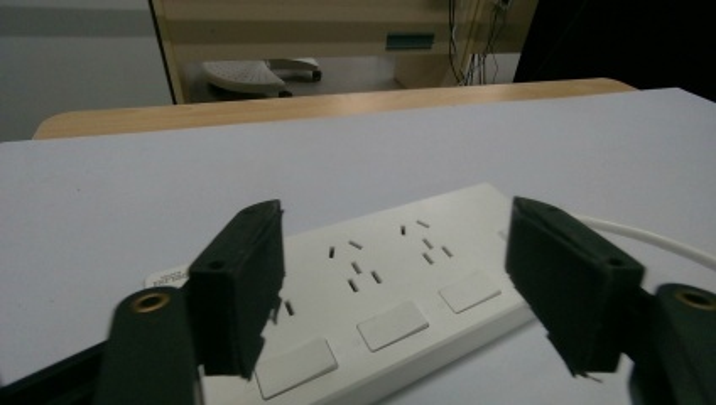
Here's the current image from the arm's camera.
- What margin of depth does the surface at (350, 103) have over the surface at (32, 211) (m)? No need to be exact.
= 0.21
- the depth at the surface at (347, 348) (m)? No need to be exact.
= 0.15
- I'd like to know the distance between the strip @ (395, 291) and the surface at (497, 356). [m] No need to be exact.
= 0.06
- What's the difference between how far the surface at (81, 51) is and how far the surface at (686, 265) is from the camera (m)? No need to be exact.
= 0.85
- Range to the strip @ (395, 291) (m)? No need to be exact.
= 0.17
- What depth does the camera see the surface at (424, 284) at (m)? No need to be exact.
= 0.18
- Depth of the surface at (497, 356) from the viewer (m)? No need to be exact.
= 0.18
